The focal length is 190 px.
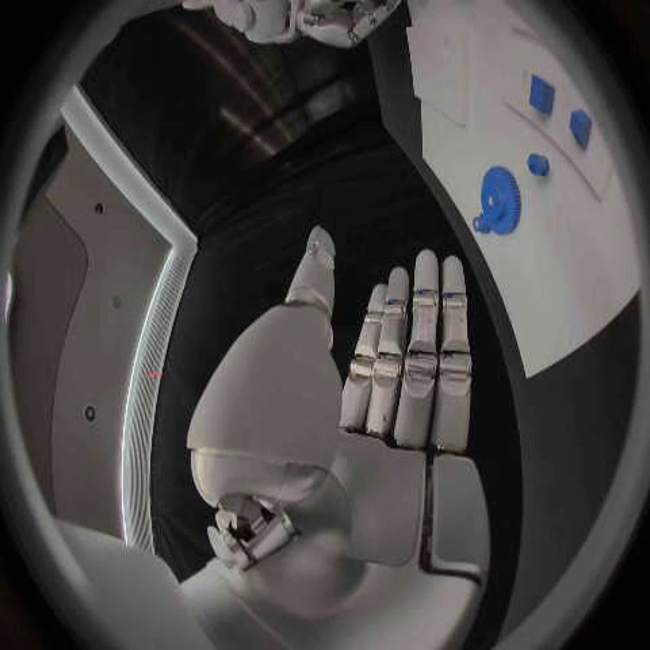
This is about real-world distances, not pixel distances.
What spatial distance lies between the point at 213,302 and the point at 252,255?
384 millimetres

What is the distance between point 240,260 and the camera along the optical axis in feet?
3.74

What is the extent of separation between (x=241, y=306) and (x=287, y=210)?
59.6cm

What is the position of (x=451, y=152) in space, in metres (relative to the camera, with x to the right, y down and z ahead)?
(0.186, -0.207, 0.188)

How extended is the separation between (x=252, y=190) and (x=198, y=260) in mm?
723

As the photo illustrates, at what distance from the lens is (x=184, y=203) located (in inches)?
47.19

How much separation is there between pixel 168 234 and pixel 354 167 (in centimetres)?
162.2

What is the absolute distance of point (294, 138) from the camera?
3.275ft

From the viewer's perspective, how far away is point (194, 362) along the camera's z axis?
101.3 cm

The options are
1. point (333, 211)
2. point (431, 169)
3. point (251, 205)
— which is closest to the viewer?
point (431, 169)

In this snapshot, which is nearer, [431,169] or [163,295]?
[431,169]

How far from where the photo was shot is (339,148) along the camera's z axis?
106.5cm

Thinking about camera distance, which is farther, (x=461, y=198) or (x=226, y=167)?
(x=226, y=167)

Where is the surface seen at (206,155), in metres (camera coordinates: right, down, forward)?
(-0.892, -1.009, 0.952)

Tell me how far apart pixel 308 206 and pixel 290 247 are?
0.27 meters

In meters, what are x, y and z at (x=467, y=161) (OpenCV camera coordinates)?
(0.185, -0.172, 0.160)

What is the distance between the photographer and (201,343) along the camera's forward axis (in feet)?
3.42

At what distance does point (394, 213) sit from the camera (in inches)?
33.04

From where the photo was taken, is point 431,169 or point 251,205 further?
point 251,205

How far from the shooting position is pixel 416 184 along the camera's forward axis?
0.84m

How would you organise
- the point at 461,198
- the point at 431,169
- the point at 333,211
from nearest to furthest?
the point at 461,198
the point at 431,169
the point at 333,211

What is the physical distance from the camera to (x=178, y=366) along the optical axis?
1.07 m

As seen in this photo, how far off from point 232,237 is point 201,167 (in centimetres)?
54.1
